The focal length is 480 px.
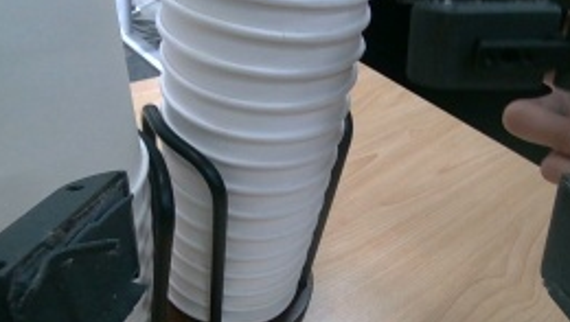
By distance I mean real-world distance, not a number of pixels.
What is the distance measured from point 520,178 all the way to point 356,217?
0.204 meters

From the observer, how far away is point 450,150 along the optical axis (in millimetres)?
490

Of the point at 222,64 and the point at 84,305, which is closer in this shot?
the point at 84,305

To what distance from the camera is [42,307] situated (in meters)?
0.063

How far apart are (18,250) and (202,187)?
144 millimetres

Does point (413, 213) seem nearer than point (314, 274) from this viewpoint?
No

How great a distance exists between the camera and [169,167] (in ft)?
0.711

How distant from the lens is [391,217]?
0.385m

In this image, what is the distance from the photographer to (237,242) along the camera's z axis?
0.739 feet

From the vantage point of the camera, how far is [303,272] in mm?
291

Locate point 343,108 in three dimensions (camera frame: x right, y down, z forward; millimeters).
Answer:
(26, -23, 211)

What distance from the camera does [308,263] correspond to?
0.946 feet

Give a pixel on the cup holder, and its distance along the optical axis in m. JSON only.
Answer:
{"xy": [213, 224], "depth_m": 0.208}

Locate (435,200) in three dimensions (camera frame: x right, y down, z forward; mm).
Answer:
(133, 35, 414)

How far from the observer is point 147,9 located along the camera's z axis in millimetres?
2177

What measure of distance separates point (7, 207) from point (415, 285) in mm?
269

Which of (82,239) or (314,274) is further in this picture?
(314,274)

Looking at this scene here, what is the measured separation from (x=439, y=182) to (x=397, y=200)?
0.059 m
